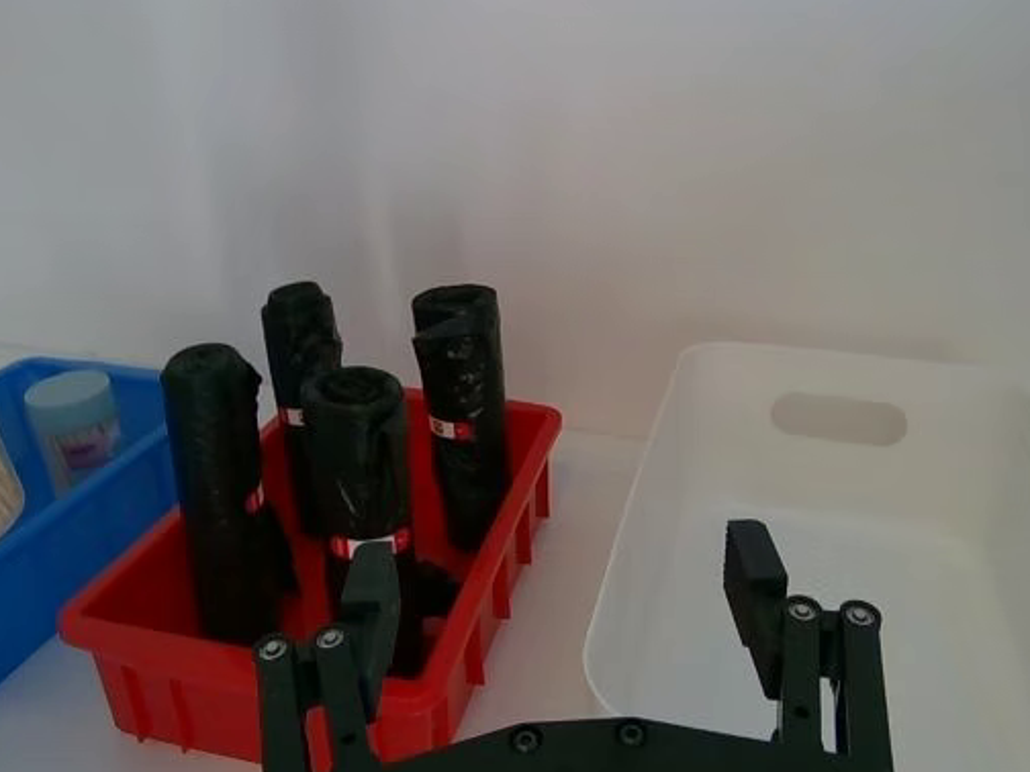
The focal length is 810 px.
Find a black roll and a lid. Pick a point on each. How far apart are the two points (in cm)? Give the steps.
Black roll: at (456, 319), depth ~ 42.5 cm
Lid: at (70, 401), depth ~ 50.3 cm
Gap in the image plane ~ 25.8 cm
Depth gap = 50.3 - 42.5 = 7.8 cm
Total distance = sqrt(gap in the image plane**2 + depth gap**2) = sqrt(25.8**2 + 7.8**2) = 27.0 cm
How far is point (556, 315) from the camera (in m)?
0.597
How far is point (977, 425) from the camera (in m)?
0.459
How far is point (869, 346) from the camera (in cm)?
53.9
